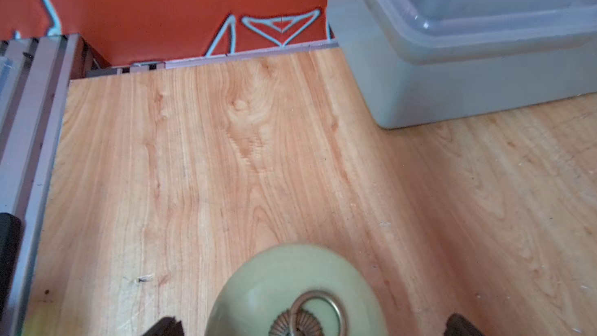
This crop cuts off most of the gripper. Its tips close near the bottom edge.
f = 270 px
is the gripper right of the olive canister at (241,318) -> Yep
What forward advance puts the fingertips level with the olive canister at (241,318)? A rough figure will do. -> 1 cm
